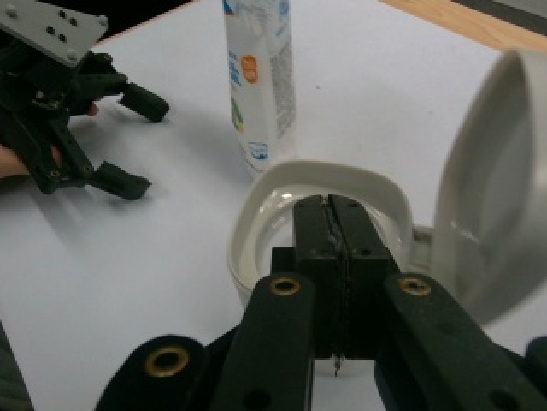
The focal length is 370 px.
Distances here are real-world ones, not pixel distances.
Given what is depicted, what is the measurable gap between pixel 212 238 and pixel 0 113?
16.6cm

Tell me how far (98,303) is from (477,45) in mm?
442

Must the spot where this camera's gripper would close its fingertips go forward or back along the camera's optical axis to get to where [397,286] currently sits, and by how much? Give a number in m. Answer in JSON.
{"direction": "back", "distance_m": 0.042}

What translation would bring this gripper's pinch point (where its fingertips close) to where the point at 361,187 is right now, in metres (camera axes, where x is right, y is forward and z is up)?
(0.028, 0.066, 0.015)

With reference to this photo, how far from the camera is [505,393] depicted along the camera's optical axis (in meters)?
0.046

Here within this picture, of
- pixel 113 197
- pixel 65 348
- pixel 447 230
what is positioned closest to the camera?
pixel 447 230

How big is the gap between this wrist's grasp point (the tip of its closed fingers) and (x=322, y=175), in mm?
74

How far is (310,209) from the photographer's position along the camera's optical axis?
0.335ft

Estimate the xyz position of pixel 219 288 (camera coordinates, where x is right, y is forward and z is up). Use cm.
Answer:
(-3.7, 25.9, -5.7)

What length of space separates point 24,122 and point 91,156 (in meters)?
0.092

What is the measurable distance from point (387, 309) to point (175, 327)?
20.7 cm

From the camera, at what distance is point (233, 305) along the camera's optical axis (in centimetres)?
25.0

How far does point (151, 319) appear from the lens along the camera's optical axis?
25.1 centimetres

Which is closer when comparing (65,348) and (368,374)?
(368,374)

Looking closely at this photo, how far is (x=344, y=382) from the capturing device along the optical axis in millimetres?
215

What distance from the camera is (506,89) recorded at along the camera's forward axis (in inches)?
4.35

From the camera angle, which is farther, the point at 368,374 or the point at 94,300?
the point at 94,300

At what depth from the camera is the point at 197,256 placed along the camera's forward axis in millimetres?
276

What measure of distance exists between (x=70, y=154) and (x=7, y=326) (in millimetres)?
124

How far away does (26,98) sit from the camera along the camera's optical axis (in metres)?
0.263

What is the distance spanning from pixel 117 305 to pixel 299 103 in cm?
23.8

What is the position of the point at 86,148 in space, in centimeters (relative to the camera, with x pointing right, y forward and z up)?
(-17.4, 35.5, 5.3)

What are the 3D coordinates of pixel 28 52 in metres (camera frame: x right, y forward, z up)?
(-0.156, 0.244, 0.098)

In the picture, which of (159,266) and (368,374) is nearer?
(368,374)

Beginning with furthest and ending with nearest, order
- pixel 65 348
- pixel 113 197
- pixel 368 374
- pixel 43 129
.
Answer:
pixel 113 197
pixel 43 129
pixel 65 348
pixel 368 374

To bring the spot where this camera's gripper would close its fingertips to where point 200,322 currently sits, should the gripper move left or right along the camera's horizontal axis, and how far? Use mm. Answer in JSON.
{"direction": "left", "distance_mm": 62}

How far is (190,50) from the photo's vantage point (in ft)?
1.440
